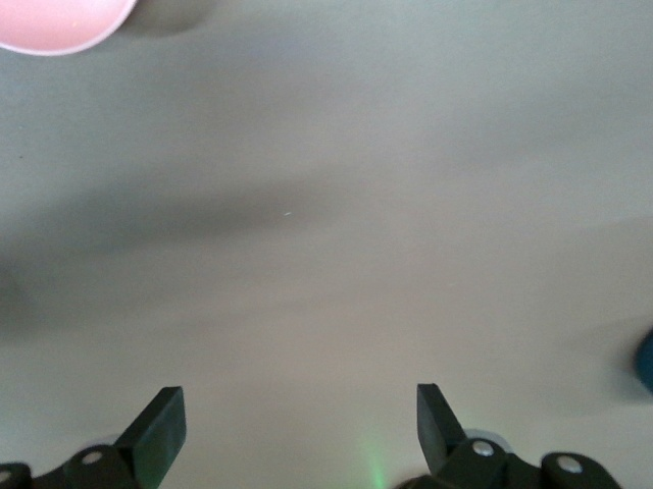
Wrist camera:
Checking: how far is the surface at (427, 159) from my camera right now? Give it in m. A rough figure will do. Looks like 0.32 m.
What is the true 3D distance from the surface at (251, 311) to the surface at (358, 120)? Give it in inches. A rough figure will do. Approximately 8 in.
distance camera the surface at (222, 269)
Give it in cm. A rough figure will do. The surface at (222, 269) sits about 37 cm away.
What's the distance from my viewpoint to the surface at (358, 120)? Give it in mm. Somewhere near 298 mm.
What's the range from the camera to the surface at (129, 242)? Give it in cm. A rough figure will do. Approximately 35 cm.
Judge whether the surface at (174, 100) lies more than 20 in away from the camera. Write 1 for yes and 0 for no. 0
